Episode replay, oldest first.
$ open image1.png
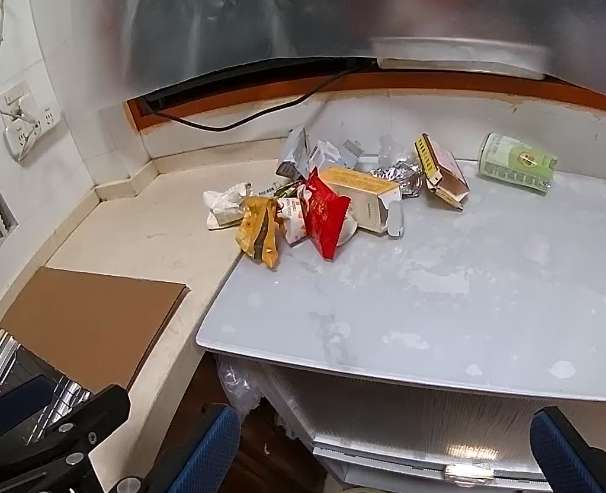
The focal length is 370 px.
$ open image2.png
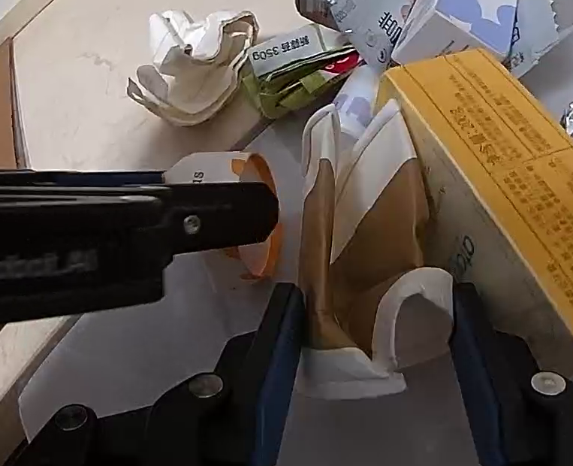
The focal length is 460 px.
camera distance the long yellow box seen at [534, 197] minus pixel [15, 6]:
-43.4 cm
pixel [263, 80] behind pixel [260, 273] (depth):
4.0 cm
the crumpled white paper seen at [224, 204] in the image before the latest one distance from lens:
52.3 cm
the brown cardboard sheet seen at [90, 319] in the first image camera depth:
44.0 cm
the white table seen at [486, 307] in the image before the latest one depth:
32.6 cm
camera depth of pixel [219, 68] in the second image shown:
22.7 cm
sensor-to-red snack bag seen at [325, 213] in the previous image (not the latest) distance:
40.7 cm
